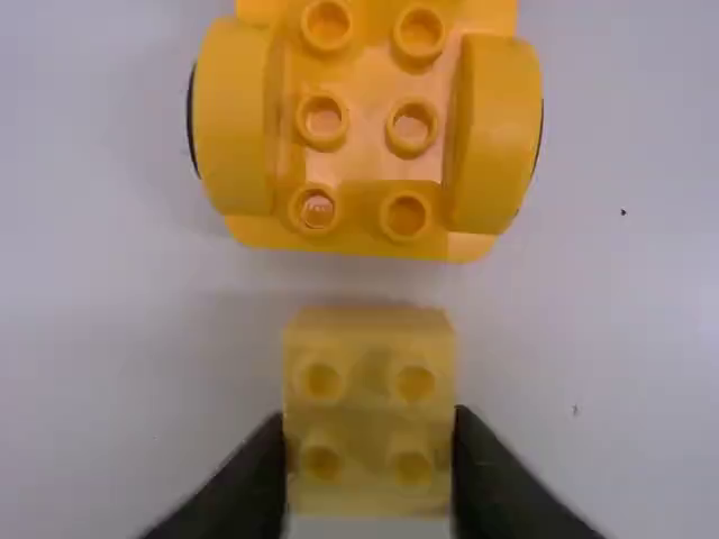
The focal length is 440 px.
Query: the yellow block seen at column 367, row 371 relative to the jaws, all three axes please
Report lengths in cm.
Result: left by 0.1; up by 2.3; back by 0.7
